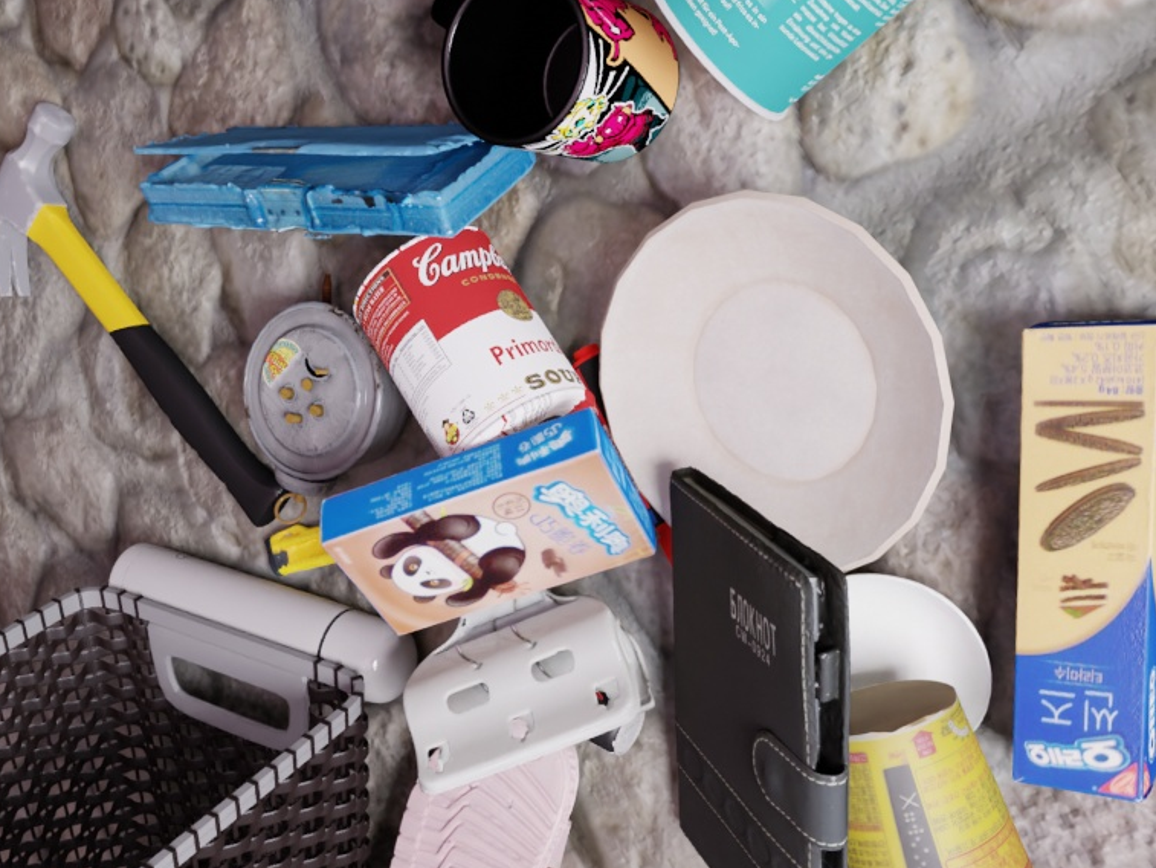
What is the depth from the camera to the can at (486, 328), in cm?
75.2
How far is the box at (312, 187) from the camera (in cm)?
78.2
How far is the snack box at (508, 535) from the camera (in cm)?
71.9
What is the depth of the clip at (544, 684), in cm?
76.3
